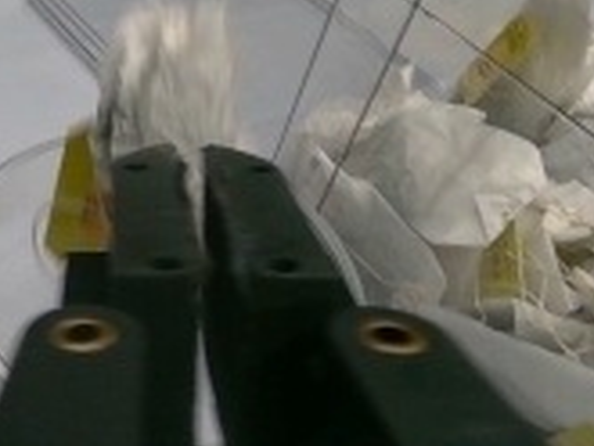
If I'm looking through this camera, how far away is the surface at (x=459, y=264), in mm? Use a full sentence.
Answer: The camera sees the surface at (x=459, y=264) at a depth of 230 millimeters.
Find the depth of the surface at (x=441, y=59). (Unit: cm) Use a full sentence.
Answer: The distance from the camera to the surface at (x=441, y=59) is 28.4 centimeters.
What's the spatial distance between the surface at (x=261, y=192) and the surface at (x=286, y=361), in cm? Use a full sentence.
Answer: The distance of the surface at (x=261, y=192) from the surface at (x=286, y=361) is about 2.5 centimeters.
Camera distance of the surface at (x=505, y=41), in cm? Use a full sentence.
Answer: The depth of the surface at (x=505, y=41) is 29.4 centimeters.
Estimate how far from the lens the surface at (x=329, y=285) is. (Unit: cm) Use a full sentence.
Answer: In camera coordinates, the surface at (x=329, y=285) has a depth of 8.2 centimeters.
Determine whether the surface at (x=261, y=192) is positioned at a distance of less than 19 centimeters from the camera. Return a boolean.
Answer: true
